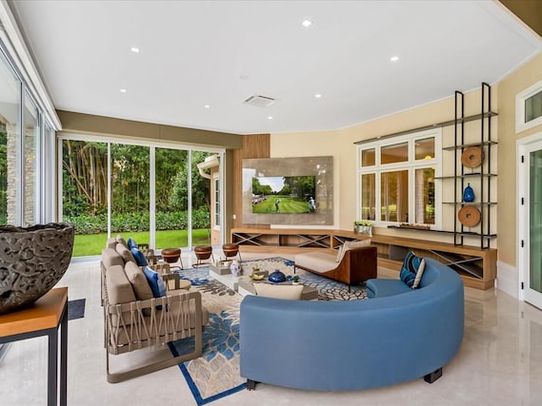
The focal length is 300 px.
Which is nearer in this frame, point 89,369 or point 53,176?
point 89,369

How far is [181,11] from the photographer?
3.06 meters

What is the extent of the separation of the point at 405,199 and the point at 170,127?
19.4 ft

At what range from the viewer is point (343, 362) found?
2.11 m

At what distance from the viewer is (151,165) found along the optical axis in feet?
25.5

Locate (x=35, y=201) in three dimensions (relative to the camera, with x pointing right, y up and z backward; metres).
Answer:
(-4.11, 0.03, -5.33)

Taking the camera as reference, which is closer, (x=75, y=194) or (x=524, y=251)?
(x=524, y=251)

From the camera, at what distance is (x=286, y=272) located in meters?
6.01

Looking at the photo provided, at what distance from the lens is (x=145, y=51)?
12.8 ft

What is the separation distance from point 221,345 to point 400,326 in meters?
1.79

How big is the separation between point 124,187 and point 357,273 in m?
5.89

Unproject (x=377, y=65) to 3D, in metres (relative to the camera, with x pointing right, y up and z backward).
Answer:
(1.52, 1.96, -4.16)

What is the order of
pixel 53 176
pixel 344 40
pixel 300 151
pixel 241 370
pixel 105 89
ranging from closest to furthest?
pixel 241 370 → pixel 344 40 → pixel 105 89 → pixel 53 176 → pixel 300 151

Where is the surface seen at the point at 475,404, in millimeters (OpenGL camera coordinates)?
(1500, -1477, -2126)

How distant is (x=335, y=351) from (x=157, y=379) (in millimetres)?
1520

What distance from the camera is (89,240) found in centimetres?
714

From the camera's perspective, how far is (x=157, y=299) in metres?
2.66

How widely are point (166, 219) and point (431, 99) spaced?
6.77 m

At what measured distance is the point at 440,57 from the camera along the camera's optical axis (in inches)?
154

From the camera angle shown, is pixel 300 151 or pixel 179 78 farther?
pixel 300 151

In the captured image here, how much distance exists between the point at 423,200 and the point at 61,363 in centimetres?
628

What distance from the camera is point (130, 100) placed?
228 inches

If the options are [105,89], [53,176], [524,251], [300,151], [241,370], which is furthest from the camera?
[300,151]
